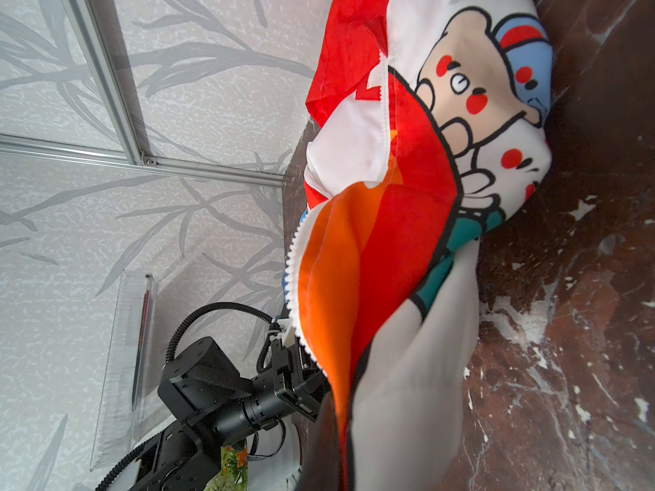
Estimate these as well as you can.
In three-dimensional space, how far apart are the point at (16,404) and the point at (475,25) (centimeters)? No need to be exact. My estimate is 95 cm.
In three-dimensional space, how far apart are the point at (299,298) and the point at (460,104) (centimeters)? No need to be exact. My estimate is 14 cm.
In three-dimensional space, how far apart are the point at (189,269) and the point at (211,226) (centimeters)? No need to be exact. My estimate is 13 cm.
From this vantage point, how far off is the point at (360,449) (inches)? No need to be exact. That's 3 in.
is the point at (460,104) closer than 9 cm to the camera No.
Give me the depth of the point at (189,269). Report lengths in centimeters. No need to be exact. Its depth is about 78 cm.
